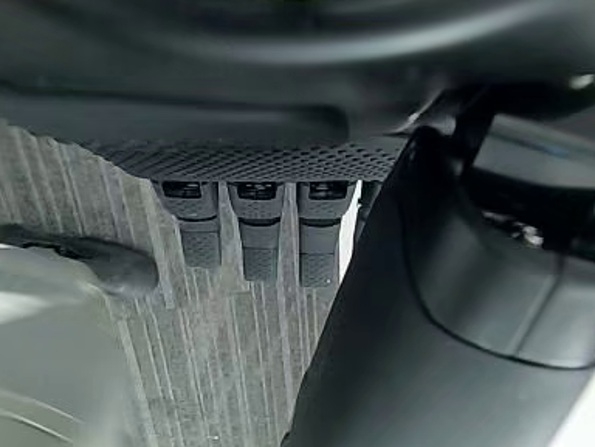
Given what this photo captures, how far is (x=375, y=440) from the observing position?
6.0cm

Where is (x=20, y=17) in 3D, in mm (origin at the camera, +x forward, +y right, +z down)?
(48, -27, -20)

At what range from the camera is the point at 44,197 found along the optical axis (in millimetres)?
544

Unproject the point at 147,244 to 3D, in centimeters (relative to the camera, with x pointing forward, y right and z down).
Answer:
(60.0, -19.0, 2.9)

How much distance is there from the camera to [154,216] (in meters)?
0.592

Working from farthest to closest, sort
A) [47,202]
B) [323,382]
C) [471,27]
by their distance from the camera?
1. [47,202]
2. [323,382]
3. [471,27]

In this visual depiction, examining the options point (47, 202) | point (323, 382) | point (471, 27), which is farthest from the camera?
point (47, 202)

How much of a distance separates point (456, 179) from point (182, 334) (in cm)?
65.9

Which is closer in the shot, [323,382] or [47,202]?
[323,382]

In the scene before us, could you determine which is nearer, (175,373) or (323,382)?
(323,382)

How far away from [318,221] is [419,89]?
0.354 feet

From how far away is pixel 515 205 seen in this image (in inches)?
2.14

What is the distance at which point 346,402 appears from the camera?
6.2 cm

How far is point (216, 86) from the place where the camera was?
0.052m

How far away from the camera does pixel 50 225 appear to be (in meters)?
0.554

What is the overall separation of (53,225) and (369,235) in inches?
22.66

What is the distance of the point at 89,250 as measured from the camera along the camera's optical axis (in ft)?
1.845

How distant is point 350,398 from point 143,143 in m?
0.051

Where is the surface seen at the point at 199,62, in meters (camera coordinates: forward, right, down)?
(0.049, -0.010, -0.016)

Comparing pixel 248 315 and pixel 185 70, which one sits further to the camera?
pixel 248 315

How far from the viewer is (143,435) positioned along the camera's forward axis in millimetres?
692

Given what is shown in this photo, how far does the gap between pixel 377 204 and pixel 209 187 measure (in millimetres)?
89

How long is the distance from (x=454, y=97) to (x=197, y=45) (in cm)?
2.8
